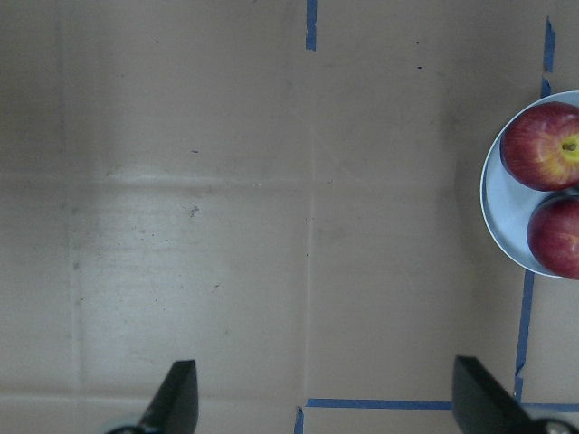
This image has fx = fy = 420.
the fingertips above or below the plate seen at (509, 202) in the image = below
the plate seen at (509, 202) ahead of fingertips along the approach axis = 10.6 inches
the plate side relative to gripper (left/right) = right
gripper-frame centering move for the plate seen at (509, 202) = 8.1 inches right / 1.8 inches up
